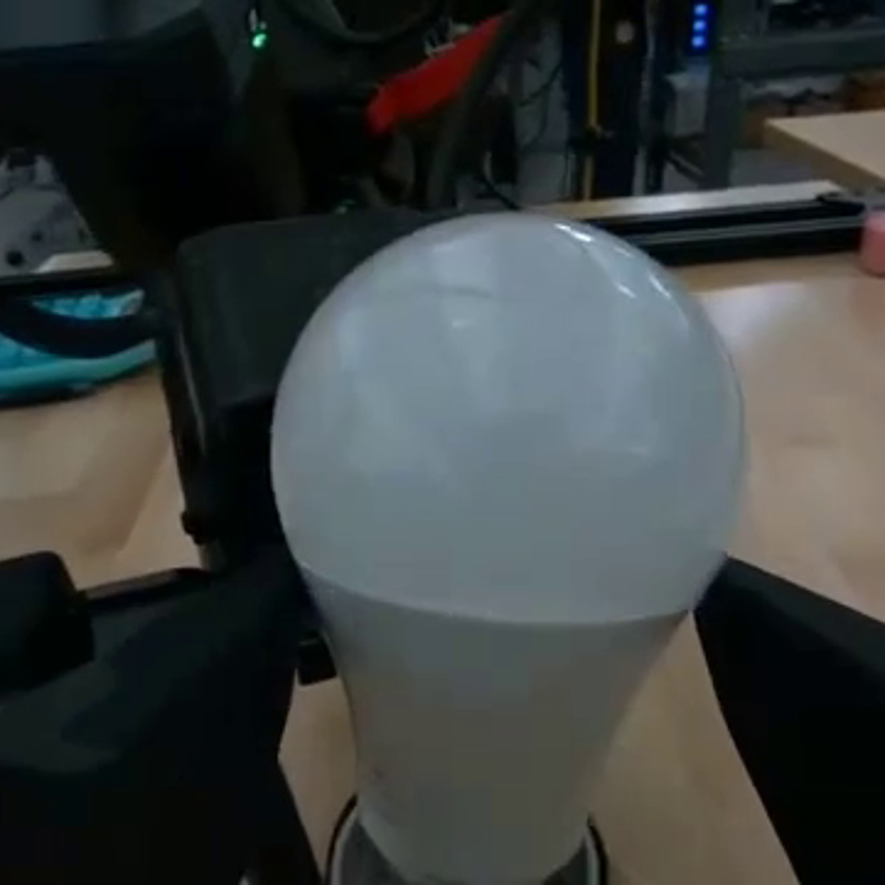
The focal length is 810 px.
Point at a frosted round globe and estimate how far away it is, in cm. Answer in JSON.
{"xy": [507, 441], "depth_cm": 8.1}
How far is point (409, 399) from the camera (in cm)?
8.4
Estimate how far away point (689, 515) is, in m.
0.086
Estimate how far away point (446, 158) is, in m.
0.156
